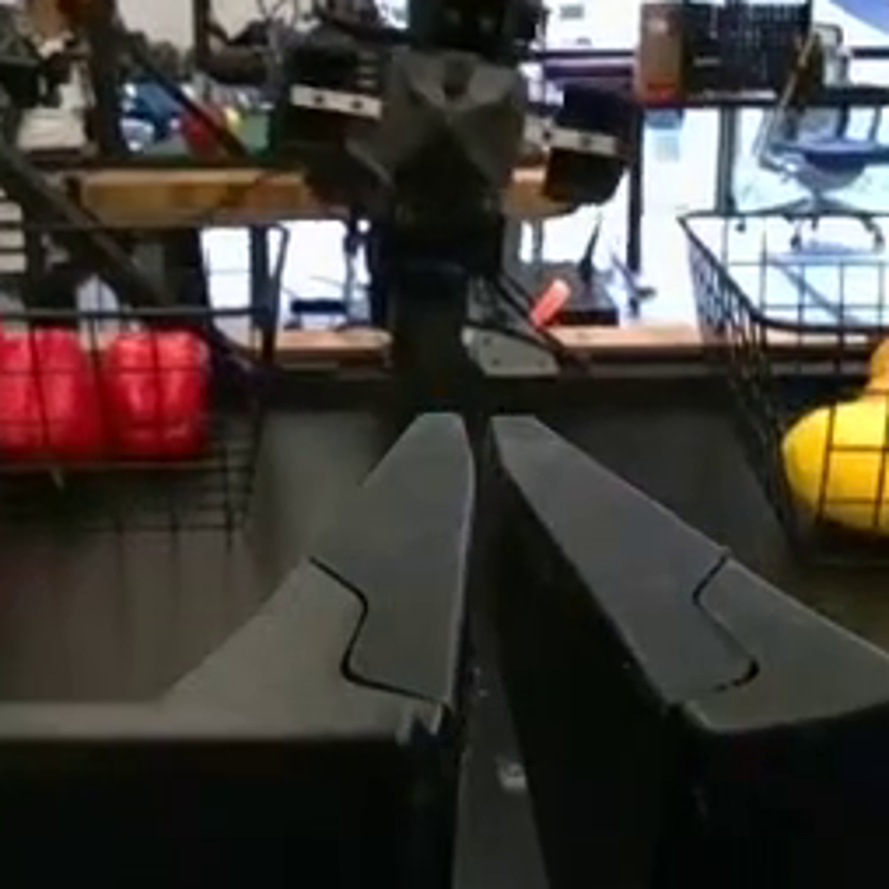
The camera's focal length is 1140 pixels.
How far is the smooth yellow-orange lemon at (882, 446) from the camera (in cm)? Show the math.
Actual size ≈ 6.5 cm
Edge pixels: (882, 400), (882, 533)
Size in the image = 533 - 400 = 133 px
Distance from the camera = focal length · actual size / size in the image = 1140 · 6.5 / 133 = 55.7 cm
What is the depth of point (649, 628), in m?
0.066
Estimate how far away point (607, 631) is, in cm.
6.8
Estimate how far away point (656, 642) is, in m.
0.064
